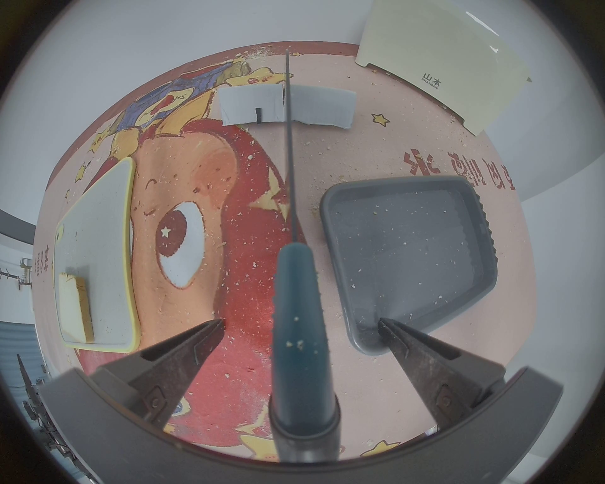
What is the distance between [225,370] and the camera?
86 millimetres

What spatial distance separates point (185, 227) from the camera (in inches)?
4.06

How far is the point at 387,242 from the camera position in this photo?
10.3cm

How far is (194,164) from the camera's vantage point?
0.376 ft

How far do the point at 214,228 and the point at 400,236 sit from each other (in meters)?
0.13

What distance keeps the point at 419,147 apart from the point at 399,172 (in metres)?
0.05

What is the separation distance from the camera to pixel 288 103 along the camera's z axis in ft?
0.34

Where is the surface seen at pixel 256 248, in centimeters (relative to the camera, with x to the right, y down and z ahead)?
(-2.9, 0.4, 10.3)

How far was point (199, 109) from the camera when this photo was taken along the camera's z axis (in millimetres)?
130

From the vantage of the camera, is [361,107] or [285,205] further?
[361,107]

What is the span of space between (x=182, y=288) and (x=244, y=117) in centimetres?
14.3

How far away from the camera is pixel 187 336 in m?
0.06

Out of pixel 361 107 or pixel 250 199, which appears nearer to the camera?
pixel 250 199

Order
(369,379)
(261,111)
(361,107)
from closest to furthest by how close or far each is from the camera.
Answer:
1. (369,379)
2. (261,111)
3. (361,107)

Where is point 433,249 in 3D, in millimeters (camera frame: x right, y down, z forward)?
(99, 6, 103)

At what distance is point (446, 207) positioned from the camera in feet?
0.37

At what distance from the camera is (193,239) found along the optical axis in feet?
0.33

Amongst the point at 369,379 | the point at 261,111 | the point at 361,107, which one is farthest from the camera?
the point at 361,107

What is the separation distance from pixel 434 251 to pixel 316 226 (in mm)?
92

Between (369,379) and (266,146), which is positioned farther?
(266,146)

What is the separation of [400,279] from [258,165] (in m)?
0.13

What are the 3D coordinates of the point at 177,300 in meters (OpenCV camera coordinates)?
(-0.086, 0.041, 0.093)

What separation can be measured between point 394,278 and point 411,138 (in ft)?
0.47
